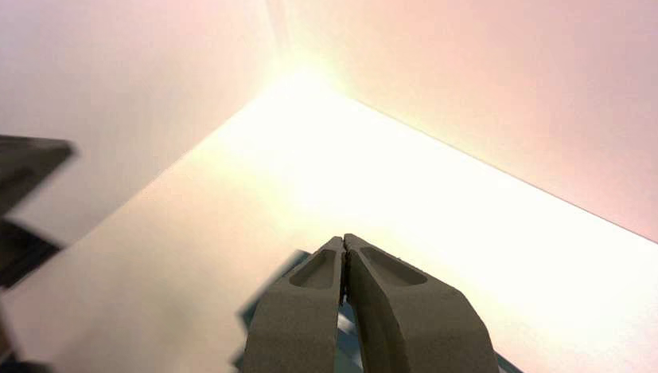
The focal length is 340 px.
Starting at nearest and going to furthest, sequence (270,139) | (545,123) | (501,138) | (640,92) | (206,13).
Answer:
(640,92) → (545,123) → (501,138) → (206,13) → (270,139)

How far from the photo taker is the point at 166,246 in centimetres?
58.7

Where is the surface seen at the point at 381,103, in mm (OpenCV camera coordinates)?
(105, -167, 683)

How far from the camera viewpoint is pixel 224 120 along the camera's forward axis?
75.4 cm

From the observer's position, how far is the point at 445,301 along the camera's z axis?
6.4 cm

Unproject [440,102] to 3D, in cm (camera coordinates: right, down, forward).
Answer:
(18.9, -14.3, 57.9)

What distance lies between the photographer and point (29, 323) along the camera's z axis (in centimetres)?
53.6

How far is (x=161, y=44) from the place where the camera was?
57.0 cm

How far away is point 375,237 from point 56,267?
22.54 inches

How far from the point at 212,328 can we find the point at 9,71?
44.7 cm

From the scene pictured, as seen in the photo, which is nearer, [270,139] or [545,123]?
[545,123]

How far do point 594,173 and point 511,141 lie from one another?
114mm

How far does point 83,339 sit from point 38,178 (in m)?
0.395

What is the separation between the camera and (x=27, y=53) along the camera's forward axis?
44.3 cm

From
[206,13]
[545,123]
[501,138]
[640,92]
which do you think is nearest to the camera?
[640,92]

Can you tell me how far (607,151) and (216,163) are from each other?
64.2 cm

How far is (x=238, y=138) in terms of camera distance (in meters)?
0.725

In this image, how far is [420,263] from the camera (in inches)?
20.20

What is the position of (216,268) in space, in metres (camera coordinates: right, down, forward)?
(-0.186, 0.136, 0.550)

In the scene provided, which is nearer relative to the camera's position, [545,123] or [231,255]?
[545,123]

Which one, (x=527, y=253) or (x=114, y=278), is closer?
(x=527, y=253)

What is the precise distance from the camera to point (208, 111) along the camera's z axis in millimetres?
707

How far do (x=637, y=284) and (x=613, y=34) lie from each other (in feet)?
1.074
